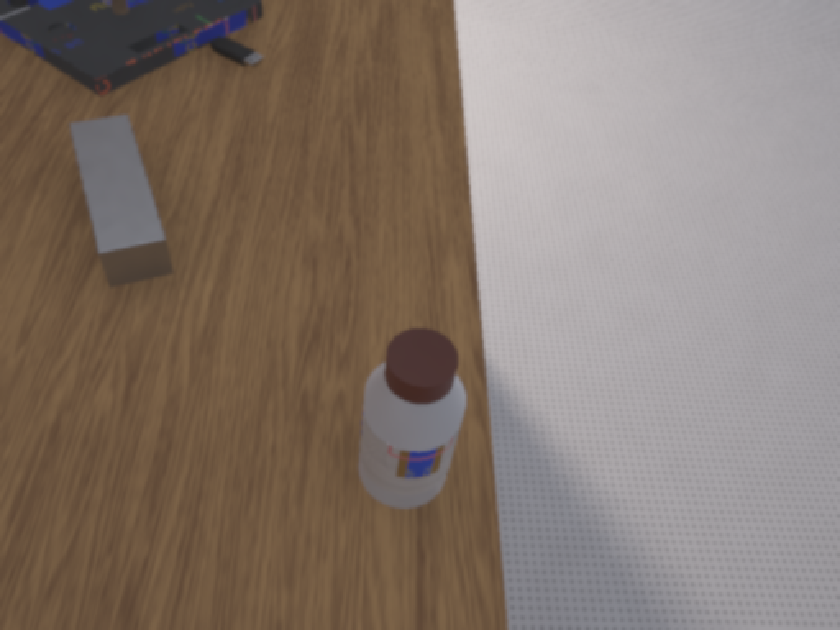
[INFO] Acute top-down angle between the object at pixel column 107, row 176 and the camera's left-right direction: 66°
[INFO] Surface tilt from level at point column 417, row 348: 0°
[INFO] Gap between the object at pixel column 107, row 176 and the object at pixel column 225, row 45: 125 millimeters
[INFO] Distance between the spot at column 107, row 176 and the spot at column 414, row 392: 265 millimeters
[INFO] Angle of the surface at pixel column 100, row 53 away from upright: 90°
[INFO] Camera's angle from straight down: 40°
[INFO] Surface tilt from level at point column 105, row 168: 0°
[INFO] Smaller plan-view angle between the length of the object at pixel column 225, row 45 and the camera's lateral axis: 33°
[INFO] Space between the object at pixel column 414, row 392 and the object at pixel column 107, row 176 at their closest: 162 millimeters
